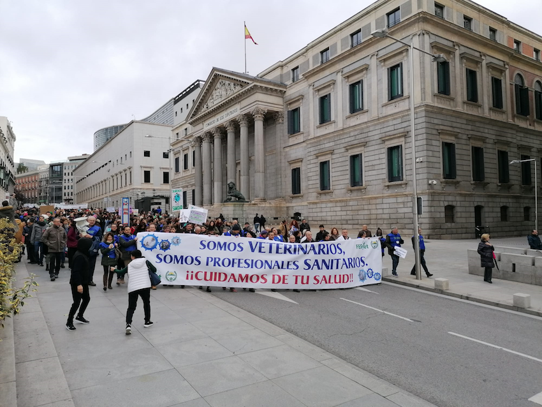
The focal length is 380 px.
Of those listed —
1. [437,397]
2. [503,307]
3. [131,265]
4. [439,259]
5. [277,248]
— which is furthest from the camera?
[439,259]

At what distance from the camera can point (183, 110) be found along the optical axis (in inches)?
2800

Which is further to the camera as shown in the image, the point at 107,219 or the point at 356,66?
the point at 356,66

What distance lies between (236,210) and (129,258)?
90.4 ft

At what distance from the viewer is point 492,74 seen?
105 feet

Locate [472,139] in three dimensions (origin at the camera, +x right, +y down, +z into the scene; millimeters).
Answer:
(15766, -5022, 29703)

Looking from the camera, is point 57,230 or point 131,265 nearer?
point 131,265

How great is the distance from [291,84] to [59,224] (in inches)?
1264

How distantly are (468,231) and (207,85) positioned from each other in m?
35.7

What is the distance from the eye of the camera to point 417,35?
89.8 ft

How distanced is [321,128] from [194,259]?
2718 cm

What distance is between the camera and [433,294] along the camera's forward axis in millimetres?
11602

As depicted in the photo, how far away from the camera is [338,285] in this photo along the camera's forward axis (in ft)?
39.9

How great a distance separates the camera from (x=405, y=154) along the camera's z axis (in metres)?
28.1

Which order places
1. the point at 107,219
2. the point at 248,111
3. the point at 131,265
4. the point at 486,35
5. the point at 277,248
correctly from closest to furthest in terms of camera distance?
the point at 131,265 < the point at 277,248 < the point at 107,219 < the point at 486,35 < the point at 248,111

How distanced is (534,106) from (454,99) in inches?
548

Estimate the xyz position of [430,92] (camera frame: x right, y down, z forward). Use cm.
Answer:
(1140, -797, 2716)

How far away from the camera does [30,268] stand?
50.5 feet

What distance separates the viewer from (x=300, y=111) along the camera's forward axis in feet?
129

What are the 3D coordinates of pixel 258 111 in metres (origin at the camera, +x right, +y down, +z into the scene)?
(-1.32, -9.79, 40.25)

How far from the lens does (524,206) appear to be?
110 ft

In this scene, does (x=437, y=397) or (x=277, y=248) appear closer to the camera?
(x=437, y=397)

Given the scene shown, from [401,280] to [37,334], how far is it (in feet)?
35.7
